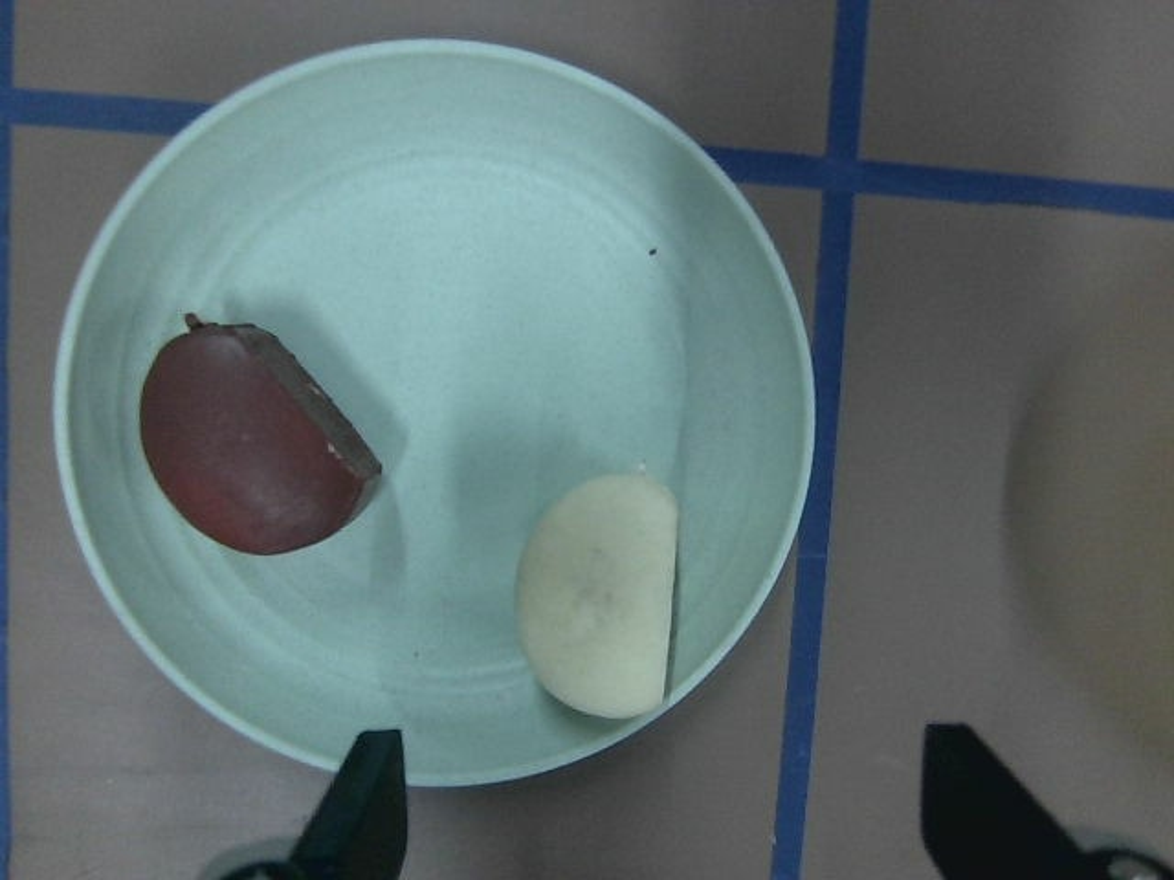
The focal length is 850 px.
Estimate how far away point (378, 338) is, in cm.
24.4
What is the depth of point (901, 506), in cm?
26.7
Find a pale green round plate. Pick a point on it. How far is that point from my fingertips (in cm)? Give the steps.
Where the fingertips would meet: pixel (657, 747), depth ~ 16.0 cm
Pale green round plate: pixel (459, 165), depth ~ 24.0 cm
Ahead = object depth - fingertip depth = 24.0 - 16.0 = 8.0 cm
Right of the fingertips ~ -5.0 cm
Down from the fingertips ~ -13.6 cm
Straight-line distance = sqrt(ahead**2 + right**2 + down**2) = sqrt(8.0**2 + (-5.0)**2 + (-13.6)**2) = 16.6 cm
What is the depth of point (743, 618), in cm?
24.0
